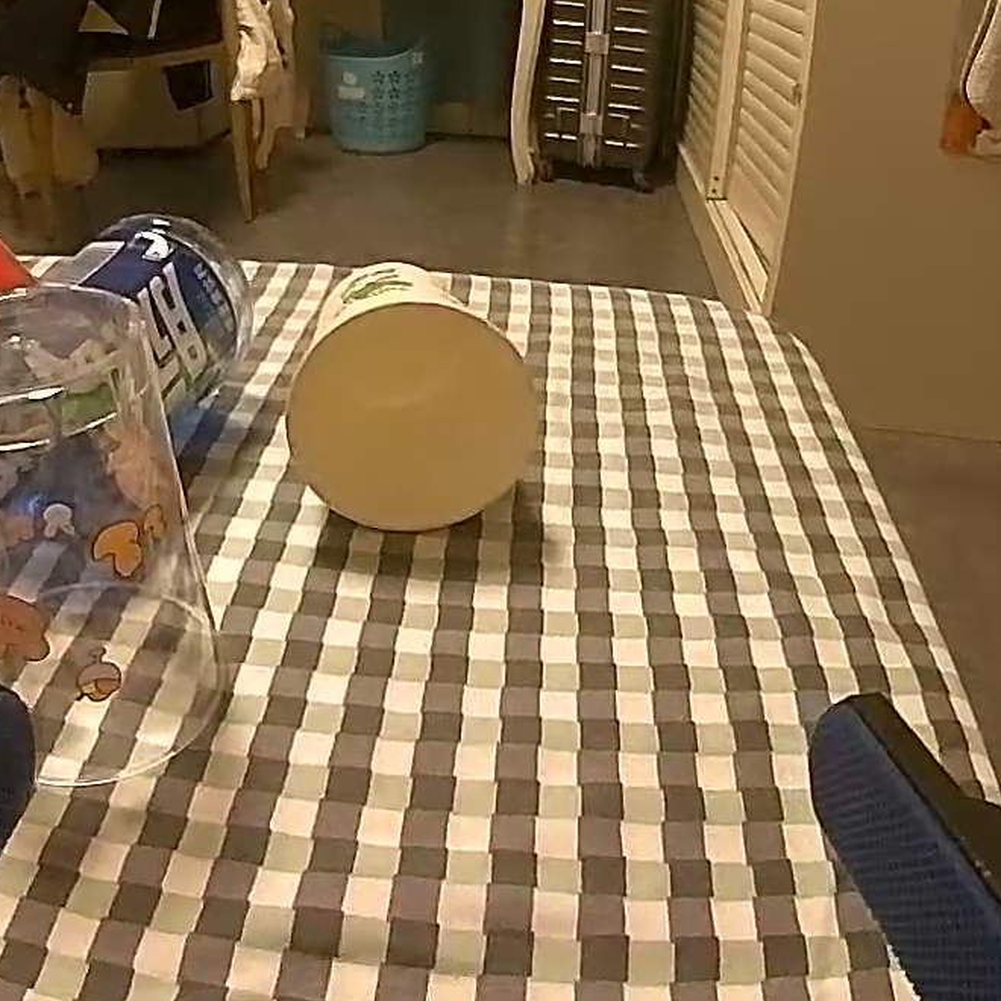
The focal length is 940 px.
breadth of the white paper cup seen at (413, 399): 7cm
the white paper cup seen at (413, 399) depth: 26cm
